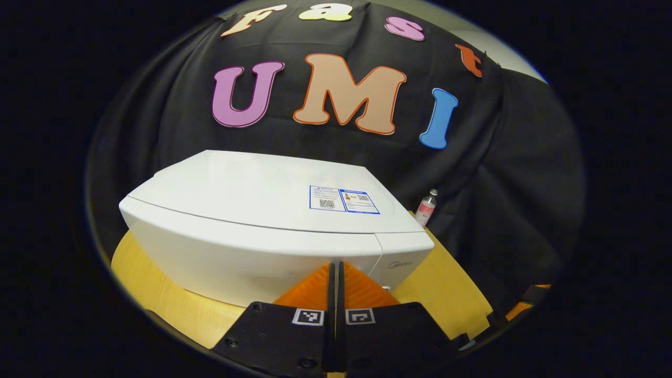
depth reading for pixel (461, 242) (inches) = 27
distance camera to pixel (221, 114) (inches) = 19
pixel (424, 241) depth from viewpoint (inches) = 6
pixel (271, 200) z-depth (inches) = 7
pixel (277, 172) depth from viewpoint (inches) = 10
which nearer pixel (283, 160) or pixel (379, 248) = pixel (379, 248)
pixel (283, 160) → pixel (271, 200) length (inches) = 6
